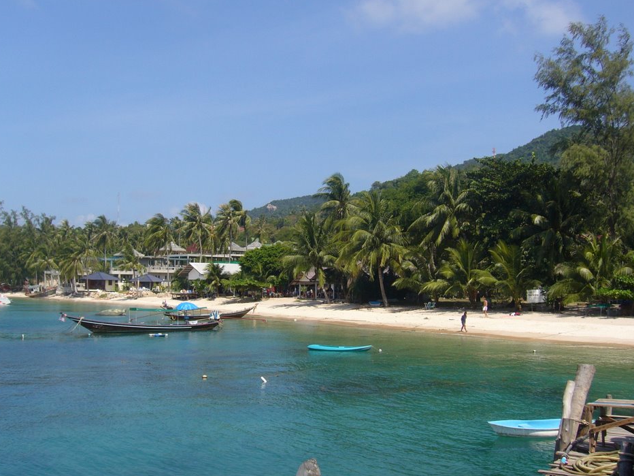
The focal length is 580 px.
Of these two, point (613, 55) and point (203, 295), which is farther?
point (203, 295)

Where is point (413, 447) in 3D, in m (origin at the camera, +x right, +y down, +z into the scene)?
(2.67, 5.76, 16.02)

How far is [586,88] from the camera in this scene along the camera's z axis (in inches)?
1488

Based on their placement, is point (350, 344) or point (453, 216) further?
point (453, 216)

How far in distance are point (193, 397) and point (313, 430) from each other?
20.2 feet

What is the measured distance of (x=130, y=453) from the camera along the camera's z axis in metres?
15.7

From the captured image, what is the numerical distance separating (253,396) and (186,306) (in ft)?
88.9

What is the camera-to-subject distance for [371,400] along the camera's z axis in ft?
68.7

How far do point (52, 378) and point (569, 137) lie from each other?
3665 cm

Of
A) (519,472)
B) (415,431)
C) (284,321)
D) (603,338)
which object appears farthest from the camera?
(284,321)

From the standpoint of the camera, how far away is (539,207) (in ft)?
135

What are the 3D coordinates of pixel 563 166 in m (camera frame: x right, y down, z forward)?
(16.45, -4.77, 38.86)

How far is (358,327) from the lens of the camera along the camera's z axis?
147 ft

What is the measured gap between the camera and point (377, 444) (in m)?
16.3

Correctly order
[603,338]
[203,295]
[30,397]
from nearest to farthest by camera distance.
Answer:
[30,397] → [603,338] → [203,295]

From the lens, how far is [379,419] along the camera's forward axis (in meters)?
18.6

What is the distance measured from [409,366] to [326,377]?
4456 mm

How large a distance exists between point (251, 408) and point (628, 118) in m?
30.7

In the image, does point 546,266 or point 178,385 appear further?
point 546,266

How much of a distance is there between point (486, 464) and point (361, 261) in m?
34.0

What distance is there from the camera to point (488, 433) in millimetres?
17082

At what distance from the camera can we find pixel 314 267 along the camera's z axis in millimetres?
54896

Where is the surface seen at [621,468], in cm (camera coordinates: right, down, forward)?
(465, 351, 894)
